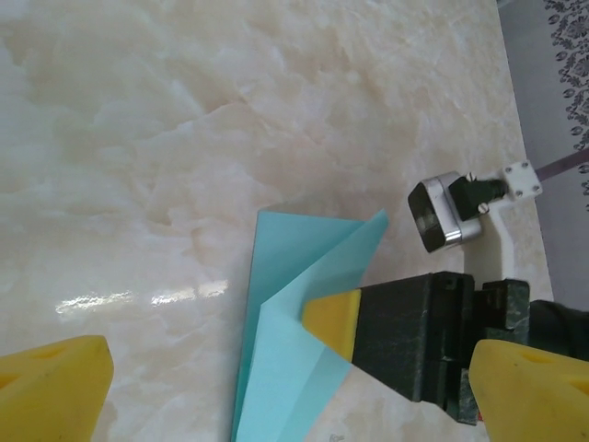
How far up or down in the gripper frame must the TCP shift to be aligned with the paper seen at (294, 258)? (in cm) 5.7 cm down
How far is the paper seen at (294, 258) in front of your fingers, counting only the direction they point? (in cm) around 14.2 cm
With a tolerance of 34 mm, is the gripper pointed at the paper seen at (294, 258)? nope
